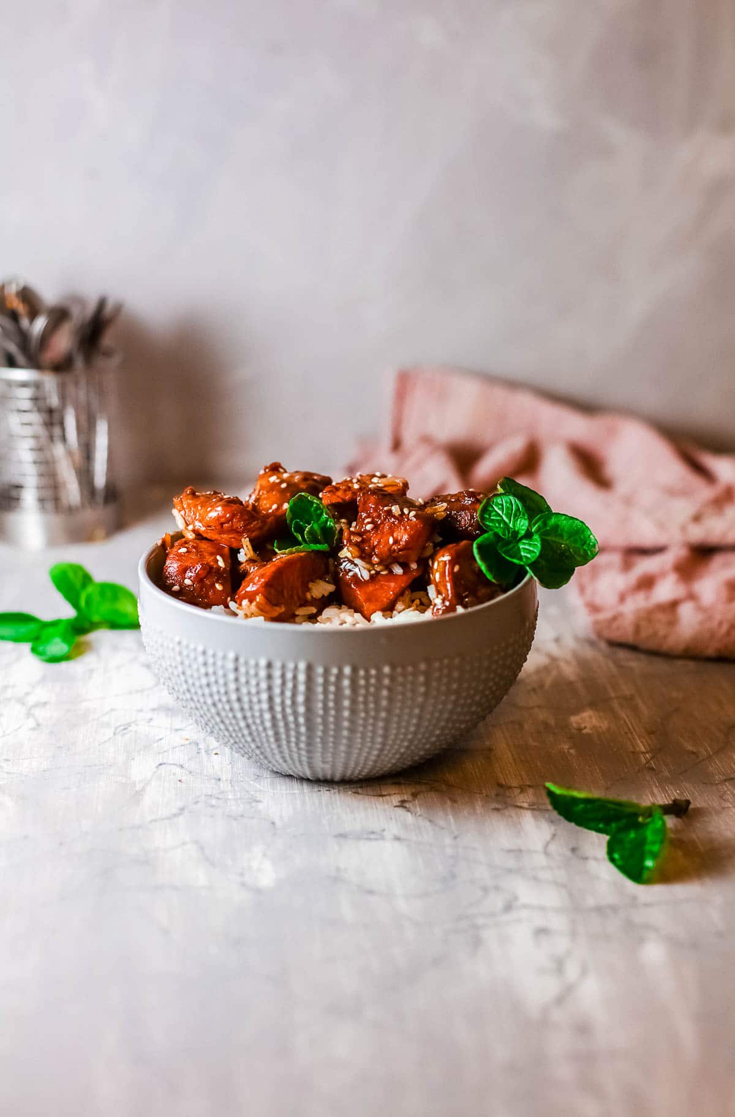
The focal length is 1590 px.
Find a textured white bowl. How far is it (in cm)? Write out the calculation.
Pixel: (336, 678)
Edges: (158, 675), (511, 685)
Span in pixels = sqrt((511 - 158)^2 + (685 - 675)^2) = 353 px
Physical span: about 13.2 cm
Depth = focal length * physical span / span in pixels = 1590 * 13.2 / 353 = 59.5 cm
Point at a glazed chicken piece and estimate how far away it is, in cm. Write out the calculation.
Pixel: (219, 517)
Edges: (173, 504), (269, 532)
Span in pixels = sqrt((269 - 173)^2 + (532 - 504)^2) = 100 px
Physical span: about 4.0 cm
Depth = focal length * physical span / span in pixels = 1590 * 4.0 / 100 = 63.6 cm
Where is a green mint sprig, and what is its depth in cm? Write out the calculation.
Pixel: (621, 827)
Edges: (546, 791), (665, 849)
Span in pixels = sqrt((665 - 546)^2 + (849 - 791)^2) = 132 px
Physical span: about 4.9 cm
Depth = focal length * physical span / span in pixels = 1590 * 4.9 / 132 = 59.0 cm
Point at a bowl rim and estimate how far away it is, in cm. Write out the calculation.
Pixel: (312, 629)
Edges: (141, 585), (516, 596)
Span in pixels = sqrt((516 - 141)^2 + (596 - 585)^2) = 375 px
Physical span: about 14.0 cm
Depth = focal length * physical span / span in pixels = 1590 * 14.0 / 375 = 59.4 cm
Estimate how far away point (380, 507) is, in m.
0.626
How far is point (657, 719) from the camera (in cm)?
70.7
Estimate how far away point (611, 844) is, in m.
0.590
